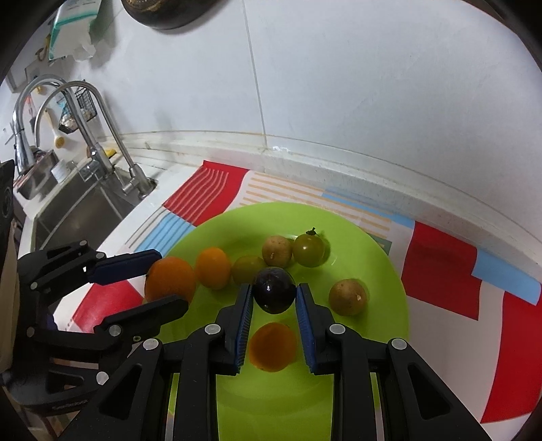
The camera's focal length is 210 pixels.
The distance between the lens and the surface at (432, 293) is 0.14 m.
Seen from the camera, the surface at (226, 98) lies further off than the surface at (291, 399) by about 0.10 m.
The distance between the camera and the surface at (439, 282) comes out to 0.15 m.
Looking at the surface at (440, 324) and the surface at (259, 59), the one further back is the surface at (259, 59).
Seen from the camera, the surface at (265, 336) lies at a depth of 0.12 m.
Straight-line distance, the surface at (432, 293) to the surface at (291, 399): 0.15 m.
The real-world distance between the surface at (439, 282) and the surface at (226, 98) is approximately 0.30 m.
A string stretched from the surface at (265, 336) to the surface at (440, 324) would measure 0.15 m.
